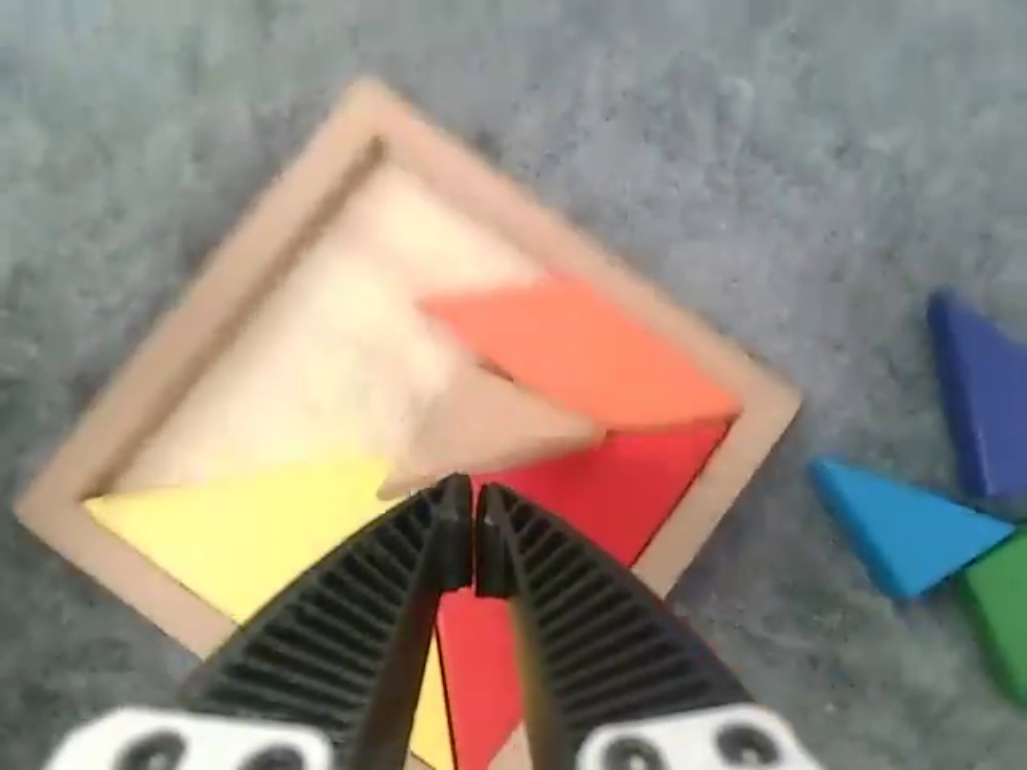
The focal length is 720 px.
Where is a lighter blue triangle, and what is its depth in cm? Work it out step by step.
Pixel: (915, 538)
Endpoints: (877, 584), (916, 487)
Apparent size = √((916 - 877)² + (584 - 487)²) = 105 px
Real size ≈ 2.3 cm
Depth = focal length · real size / apparent size = 720 · 2.3 / 105 = 15.8 cm
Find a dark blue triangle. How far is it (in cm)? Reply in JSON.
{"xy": [982, 368], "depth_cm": 16.4}
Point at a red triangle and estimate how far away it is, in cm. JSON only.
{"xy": [618, 488], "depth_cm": 15.7}
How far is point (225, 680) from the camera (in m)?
0.081
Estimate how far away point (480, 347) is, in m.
0.158
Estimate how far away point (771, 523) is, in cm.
16.7
